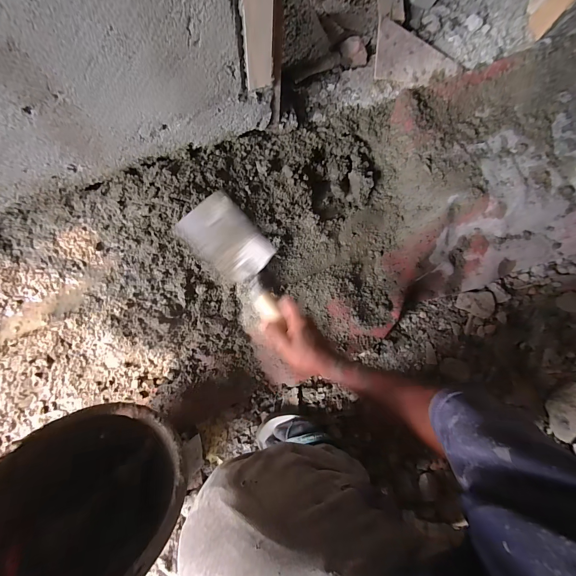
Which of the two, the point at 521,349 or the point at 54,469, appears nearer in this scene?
the point at 54,469

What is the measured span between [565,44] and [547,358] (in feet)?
2.58

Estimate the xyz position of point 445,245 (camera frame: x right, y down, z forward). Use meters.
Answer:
(0.380, -0.103, 0.719)

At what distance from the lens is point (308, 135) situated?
0.70 m

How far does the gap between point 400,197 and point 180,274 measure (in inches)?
21.41

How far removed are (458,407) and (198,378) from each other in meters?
0.50

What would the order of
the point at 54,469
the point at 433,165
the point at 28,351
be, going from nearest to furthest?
1. the point at 54,469
2. the point at 28,351
3. the point at 433,165

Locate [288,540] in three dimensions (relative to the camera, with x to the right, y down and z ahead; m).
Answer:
(0.000, 0.221, 0.261)

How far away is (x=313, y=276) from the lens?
68.2 centimetres

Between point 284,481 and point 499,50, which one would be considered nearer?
point 284,481

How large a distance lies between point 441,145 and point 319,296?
18.21 inches

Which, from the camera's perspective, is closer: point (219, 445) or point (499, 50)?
point (219, 445)

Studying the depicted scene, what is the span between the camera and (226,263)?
493 millimetres

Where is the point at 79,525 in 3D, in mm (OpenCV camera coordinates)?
(-328, 373, 468)

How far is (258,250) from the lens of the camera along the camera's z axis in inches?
19.45

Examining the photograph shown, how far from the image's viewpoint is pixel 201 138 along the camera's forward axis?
0.60m

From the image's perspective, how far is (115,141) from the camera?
1.709 ft

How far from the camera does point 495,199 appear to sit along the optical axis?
72.2cm

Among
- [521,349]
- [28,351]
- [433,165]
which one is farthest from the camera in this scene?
[521,349]

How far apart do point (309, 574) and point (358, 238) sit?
62.6 cm

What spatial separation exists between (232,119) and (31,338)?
0.56 m

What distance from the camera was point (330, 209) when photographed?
739mm

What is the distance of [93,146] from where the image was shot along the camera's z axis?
0.51 meters
